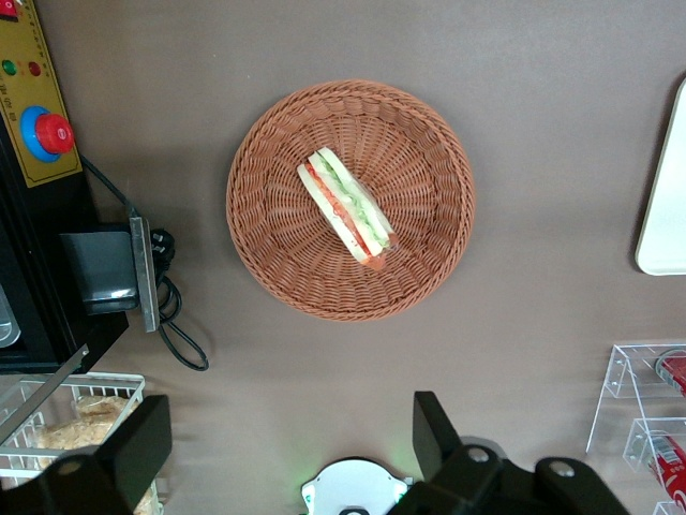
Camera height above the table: 533 millimetres.
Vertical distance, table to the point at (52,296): 130 millimetres.
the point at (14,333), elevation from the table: 141 millimetres.
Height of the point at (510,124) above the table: 0 millimetres.
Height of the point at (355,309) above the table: 47 millimetres.
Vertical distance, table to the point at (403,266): 21 millimetres.
